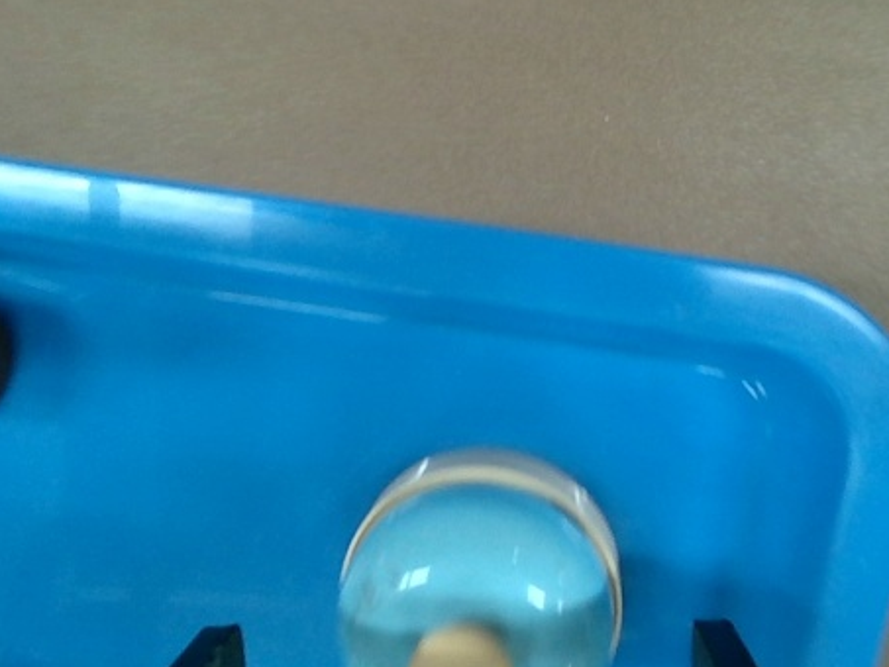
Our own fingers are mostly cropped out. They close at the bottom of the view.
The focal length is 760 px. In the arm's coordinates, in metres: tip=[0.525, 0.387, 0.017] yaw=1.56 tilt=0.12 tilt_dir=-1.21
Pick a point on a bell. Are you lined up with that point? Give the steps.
Bell: pixel (483, 603)
Spot straight below the gripper: (468, 636)
Offset right in the picture ≈ 0.006 m
Offset up in the picture ≈ 0.015 m
Picture right, in the arm's axes = (cos(yaw), sin(yaw)) = (cos(1.56), sin(1.56)) = (0.011, 1.000)
Picture up, in the arm's axes = (-sin(yaw), cos(yaw)) = (-1.000, 0.011)
Move = offset right × picture right + offset up × picture up = 0.006 × (0.011, 1.000) + 0.015 × (-1.000, 0.011) = (-0.015, 0.006) m
Target = tip + move = (0.525, 0.387) + (-0.015, 0.006) = (0.510, 0.393) m
Length of the move = √((-0.015)² + 0.006²) = 0.016 m
Lined up (within 0.02 m)? 0.016 < 0.02, so yes
